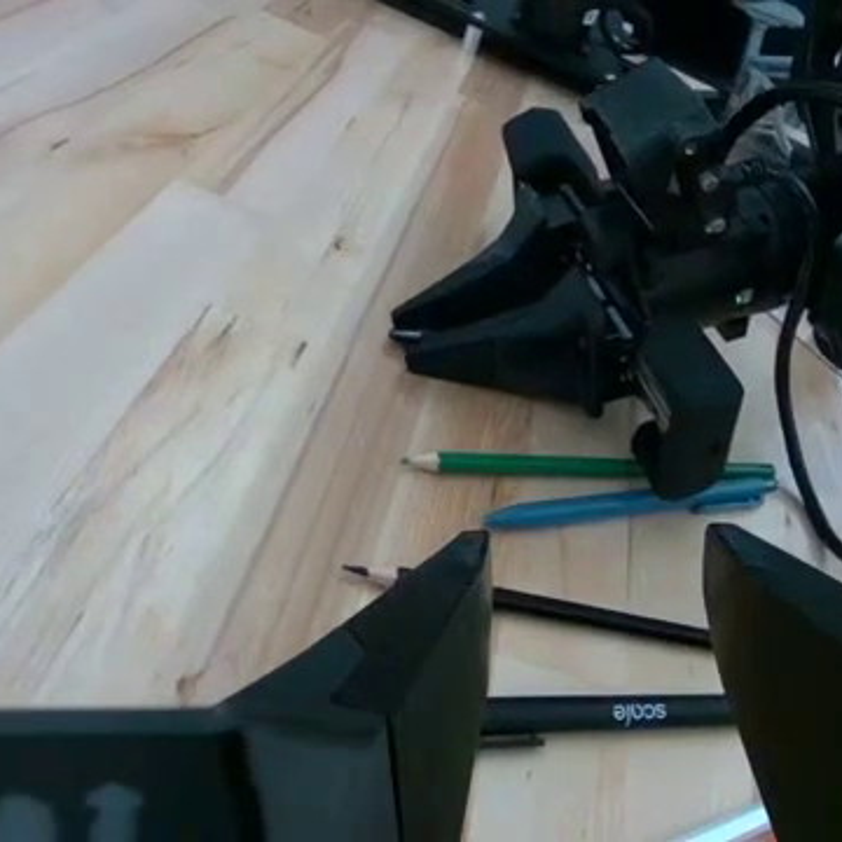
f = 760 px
**the teal-blue pen at (737, 494) or the green pencil at (466, 464) closer to fingers
(1) the teal-blue pen
(2) the green pencil**
2

